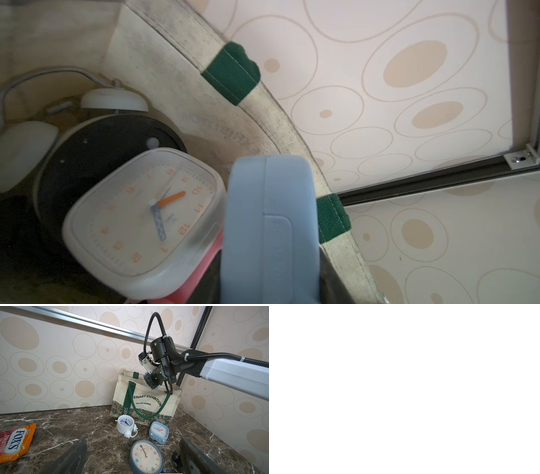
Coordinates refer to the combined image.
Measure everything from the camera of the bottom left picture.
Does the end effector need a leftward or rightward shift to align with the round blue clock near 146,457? right
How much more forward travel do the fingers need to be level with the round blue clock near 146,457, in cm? 14.1
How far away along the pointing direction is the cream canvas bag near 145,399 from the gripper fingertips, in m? 0.332
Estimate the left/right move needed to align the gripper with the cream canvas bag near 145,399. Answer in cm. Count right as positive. 6.2
